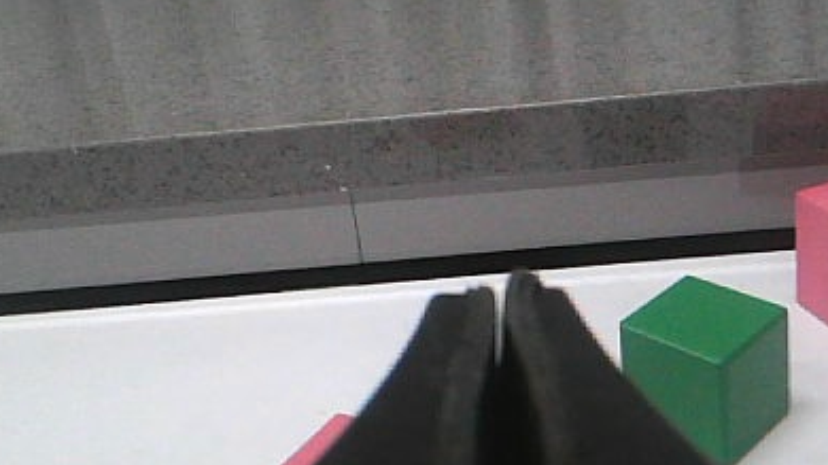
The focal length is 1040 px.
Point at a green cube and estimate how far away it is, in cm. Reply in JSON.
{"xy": [703, 345], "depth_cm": 39.7}
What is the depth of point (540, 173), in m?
0.55
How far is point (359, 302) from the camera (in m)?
0.55
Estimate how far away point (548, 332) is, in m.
0.11
